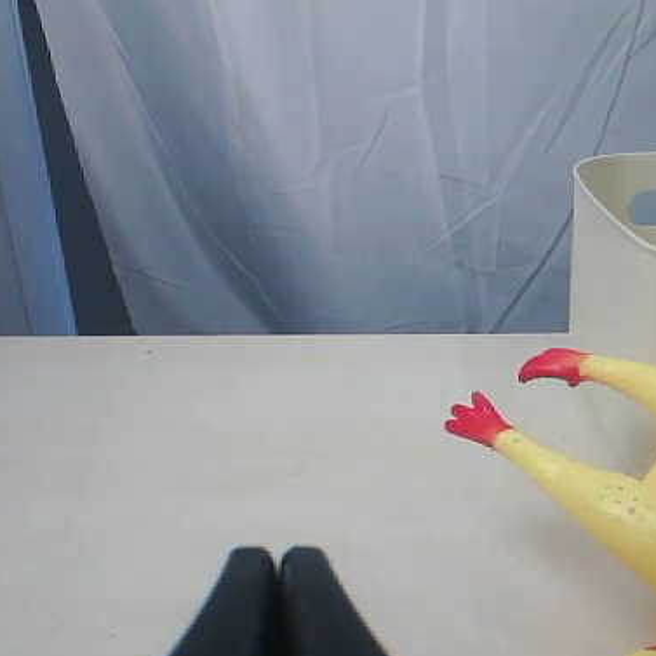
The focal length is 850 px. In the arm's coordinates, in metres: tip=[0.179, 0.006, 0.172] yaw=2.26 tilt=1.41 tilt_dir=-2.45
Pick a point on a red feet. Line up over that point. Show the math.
Red feet: at (561, 364)
Where the gripper would land: below the image
Gap right in the image ~ 0.135 m
Gap up in the image ~ 0.277 m
Image right, in the arm's axes = (cos(yaw), sin(yaw)) = (cos(2.26), sin(2.26)) = (-0.636, 0.772)
Image up, in the arm's axes = (-sin(yaw), cos(yaw)) = (-0.772, -0.636)
Move = gap right * image right + gap up * image up = 0.135 * (-0.636, 0.772) + 0.277 * (-0.772, -0.636) = (-0.300, -0.072) m
Goal = tip + move = (0.179, 0.006) + (-0.300, -0.072) = (-0.121, -0.066) m
Distance to move = sqrt((-0.300)**2 + (-0.072)**2) = 0.309 m
Lined up before the move (within 0.02 m)? 0.309 >= 0.02, so no
